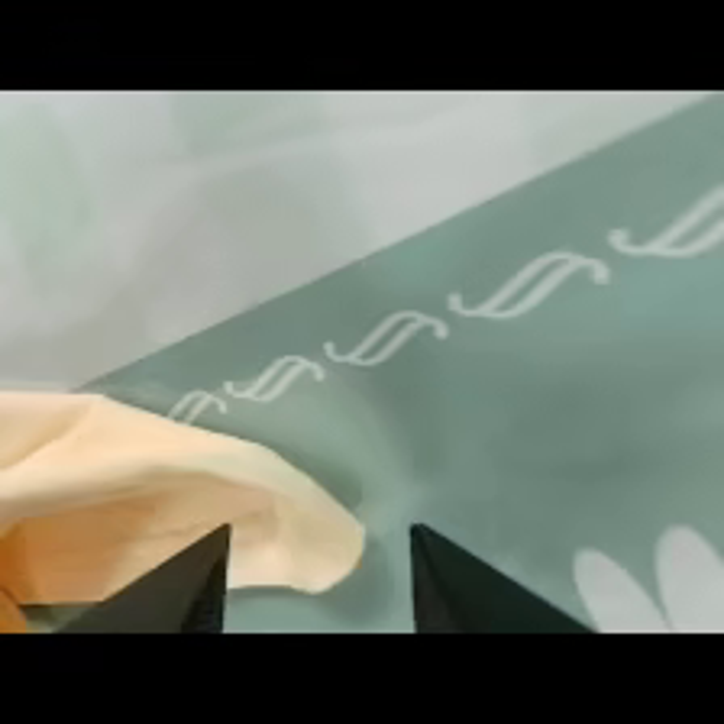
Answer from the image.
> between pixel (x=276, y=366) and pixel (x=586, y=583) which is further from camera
It would be pixel (x=276, y=366).
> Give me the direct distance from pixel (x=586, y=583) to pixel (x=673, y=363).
That's roughly 5.4 cm.
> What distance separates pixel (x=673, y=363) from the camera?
Close to 14.8 cm.
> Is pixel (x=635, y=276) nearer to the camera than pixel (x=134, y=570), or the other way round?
The closer one is pixel (x=635, y=276).
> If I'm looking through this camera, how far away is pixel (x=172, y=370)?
Roughly 21.6 cm.
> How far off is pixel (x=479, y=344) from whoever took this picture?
I'd estimate 16.8 cm.
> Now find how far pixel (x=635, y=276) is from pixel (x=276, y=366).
8.9 cm
